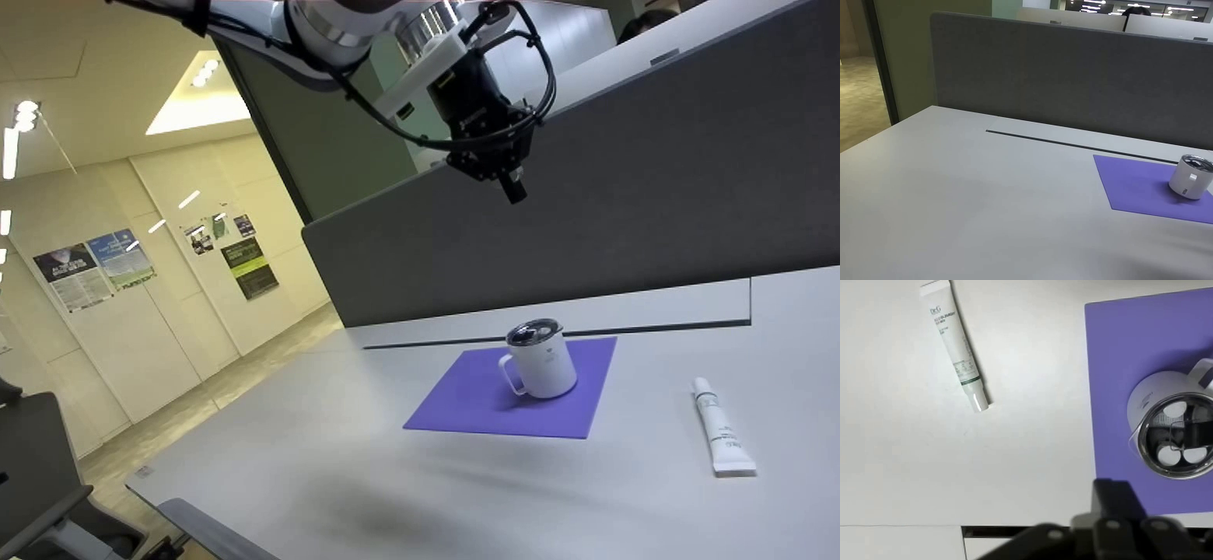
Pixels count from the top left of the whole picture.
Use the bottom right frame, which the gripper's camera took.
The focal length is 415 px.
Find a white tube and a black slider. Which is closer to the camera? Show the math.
White tube: pixel (955, 343), depth ≈ 44.3 cm
Black slider: pixel (1204, 433), depth ≈ 37.9 cm
Compare the depths: 37.9 < 44.3
Closer: black slider
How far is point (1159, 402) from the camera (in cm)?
36.9
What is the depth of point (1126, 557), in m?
0.103
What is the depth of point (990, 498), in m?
0.538
